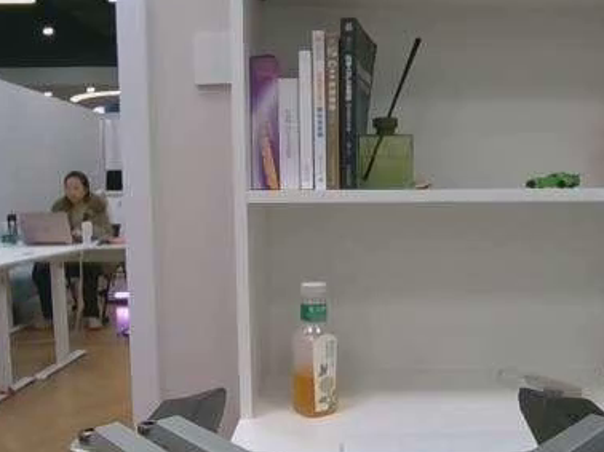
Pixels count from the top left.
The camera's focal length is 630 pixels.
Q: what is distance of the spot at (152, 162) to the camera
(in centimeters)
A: 117.7
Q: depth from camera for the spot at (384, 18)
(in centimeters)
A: 112.5
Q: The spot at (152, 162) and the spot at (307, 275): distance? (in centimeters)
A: 35.3
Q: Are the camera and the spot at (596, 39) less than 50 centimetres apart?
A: no
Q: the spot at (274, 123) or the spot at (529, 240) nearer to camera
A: spot at (274, 123)
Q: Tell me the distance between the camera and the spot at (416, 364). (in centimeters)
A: 116.2
